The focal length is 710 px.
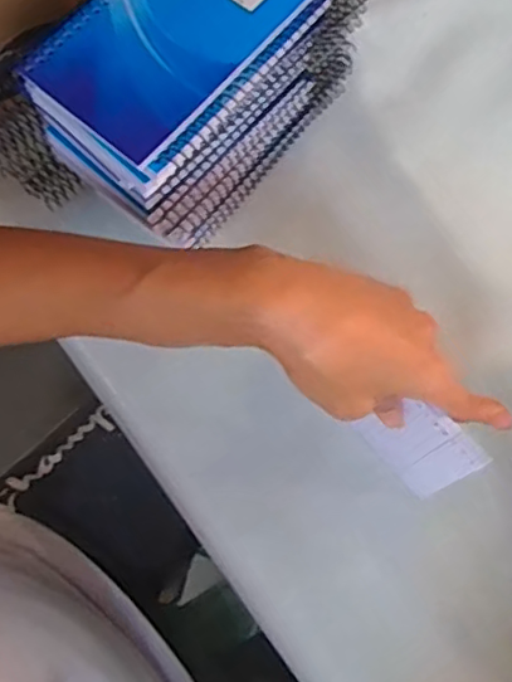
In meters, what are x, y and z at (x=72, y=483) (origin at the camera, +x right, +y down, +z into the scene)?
(-0.148, 0.115, 0.582)

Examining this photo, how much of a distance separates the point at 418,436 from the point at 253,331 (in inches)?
6.06

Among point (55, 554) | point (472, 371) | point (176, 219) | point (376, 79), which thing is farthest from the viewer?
point (55, 554)

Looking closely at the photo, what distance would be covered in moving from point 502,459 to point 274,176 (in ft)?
0.76

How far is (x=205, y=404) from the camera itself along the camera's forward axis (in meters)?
0.43

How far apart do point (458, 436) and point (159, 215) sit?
0.21 m

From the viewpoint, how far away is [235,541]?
0.42 meters

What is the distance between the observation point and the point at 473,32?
0.51m

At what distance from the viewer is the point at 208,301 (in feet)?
0.99

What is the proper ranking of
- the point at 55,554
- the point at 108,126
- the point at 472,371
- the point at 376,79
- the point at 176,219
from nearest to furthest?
the point at 108,126 → the point at 176,219 → the point at 472,371 → the point at 376,79 → the point at 55,554

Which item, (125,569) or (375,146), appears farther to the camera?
(125,569)

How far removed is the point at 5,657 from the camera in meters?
0.41

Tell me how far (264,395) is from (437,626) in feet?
0.53

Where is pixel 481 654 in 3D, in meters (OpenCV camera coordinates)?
(0.125, 0.173, 0.400)

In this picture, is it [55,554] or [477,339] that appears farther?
[55,554]

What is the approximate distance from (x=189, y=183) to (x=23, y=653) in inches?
11.26

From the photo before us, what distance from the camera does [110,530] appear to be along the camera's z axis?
0.58 m

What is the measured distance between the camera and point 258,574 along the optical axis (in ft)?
1.35

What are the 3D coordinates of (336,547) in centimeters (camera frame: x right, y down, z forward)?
(4.7, 11.9, 41.5)

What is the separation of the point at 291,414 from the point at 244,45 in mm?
210

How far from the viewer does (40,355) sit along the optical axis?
4.199 feet

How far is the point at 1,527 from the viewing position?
552 millimetres

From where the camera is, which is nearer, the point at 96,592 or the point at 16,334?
the point at 16,334
